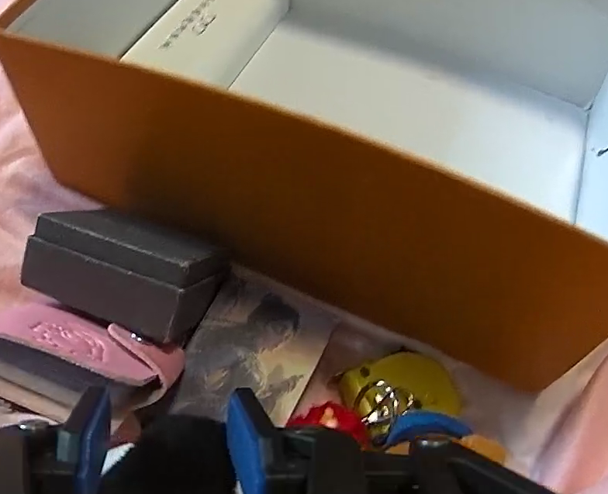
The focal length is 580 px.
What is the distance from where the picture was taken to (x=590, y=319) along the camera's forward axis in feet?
0.66

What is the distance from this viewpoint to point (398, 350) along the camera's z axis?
274mm

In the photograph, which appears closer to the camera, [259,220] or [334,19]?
[259,220]

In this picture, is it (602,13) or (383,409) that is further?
(602,13)

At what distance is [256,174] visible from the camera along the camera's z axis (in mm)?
224

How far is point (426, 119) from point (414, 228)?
16.3cm

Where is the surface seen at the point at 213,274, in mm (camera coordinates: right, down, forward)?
(-38, 12, 246)

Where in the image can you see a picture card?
[257, 347]

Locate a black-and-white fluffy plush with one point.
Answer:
[180, 471]

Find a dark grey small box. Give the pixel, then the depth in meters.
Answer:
[126, 277], 0.214 meters

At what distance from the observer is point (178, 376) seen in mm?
232

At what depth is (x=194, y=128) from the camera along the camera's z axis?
8.52 inches

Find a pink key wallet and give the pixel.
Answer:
(63, 354)

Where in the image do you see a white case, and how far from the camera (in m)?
(211,25), 0.348 m

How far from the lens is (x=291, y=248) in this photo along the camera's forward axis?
0.836 ft

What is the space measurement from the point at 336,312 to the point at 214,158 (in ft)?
0.32

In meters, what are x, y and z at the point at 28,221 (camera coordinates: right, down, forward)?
(-0.144, -0.014, 0.281)

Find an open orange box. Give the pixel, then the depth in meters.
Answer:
(335, 199), 0.215 meters

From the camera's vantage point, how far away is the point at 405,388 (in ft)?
0.84

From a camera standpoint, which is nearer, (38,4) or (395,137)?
(38,4)

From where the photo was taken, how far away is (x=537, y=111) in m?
0.36

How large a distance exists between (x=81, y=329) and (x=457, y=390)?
0.560 feet

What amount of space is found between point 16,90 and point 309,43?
20.6 cm
